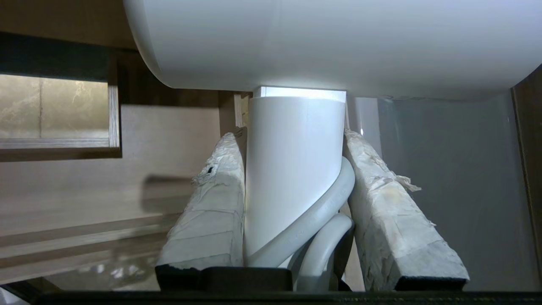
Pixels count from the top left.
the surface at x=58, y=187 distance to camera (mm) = 578
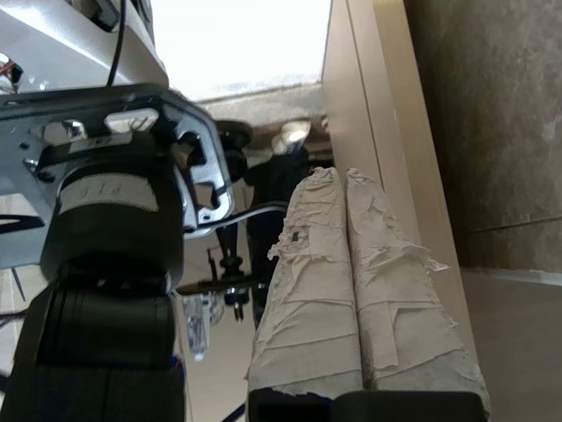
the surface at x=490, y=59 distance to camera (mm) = 537
